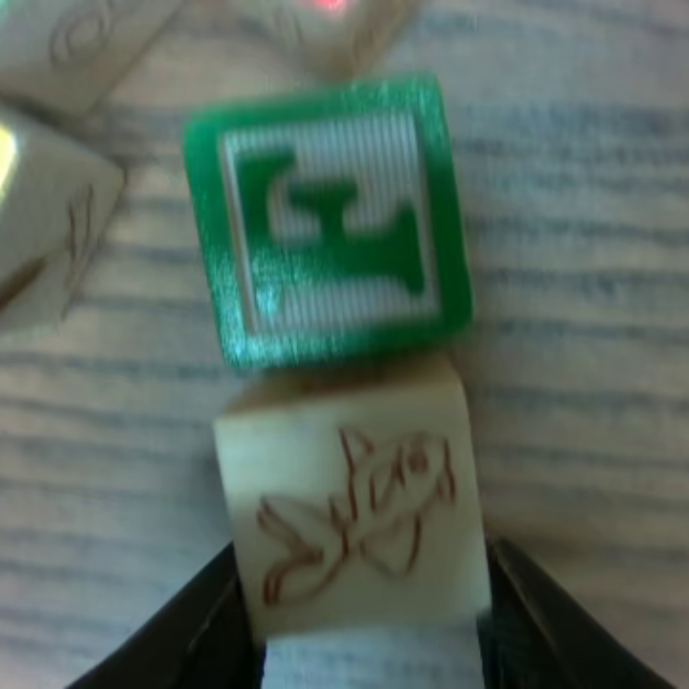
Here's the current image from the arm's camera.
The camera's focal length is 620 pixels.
### would the green-faced block at 322,173 be more than 0.46 inches across
Reply YES or NO.
YES

### depth of the pale block at 343,448
Roughly is fine. Write numbers in words.
three inches

